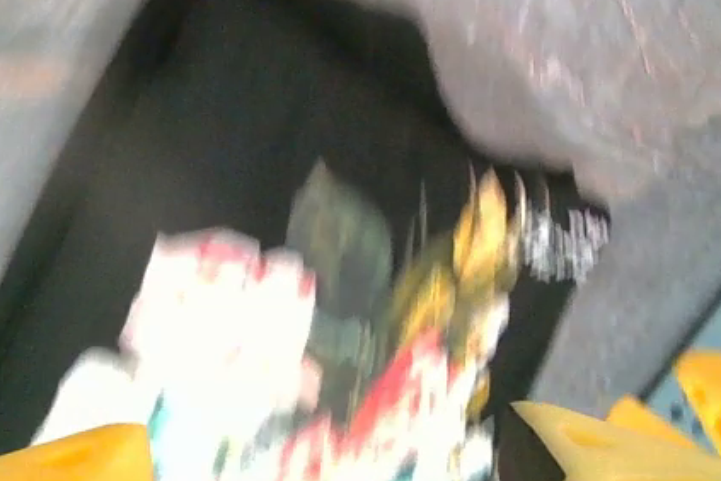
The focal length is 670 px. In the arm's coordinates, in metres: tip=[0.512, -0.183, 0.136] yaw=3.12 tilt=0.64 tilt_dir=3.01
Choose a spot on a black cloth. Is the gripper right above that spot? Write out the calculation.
Black cloth: at (239, 82)
Spot straight below the gripper: (66, 153)
Offset right in the picture ≈ 0.051 m
Offset up in the picture ≈ 0.009 m
Picture right, in the arm's axes = (cos(yaw), sin(yaw)) = (cos(3.12), sin(3.12)) = (-1.000, 0.022)
Picture up, in the arm's axes = (-sin(yaw), cos(yaw)) = (-0.022, -1.000)
Move = offset right × picture right + offset up × picture up = 0.051 × (-1.000, 0.022) + 0.009 × (-0.022, -1.000) = (-0.051, -0.008) m
Target = tip + move = (0.512, -0.183) + (-0.051, -0.008) = (0.461, -0.191) m
Distance to move = √((-0.051)² + (-0.008)²) = 0.052 m
Lined up (within 0.02 m)? 0.052 ≥ 0.02, so no
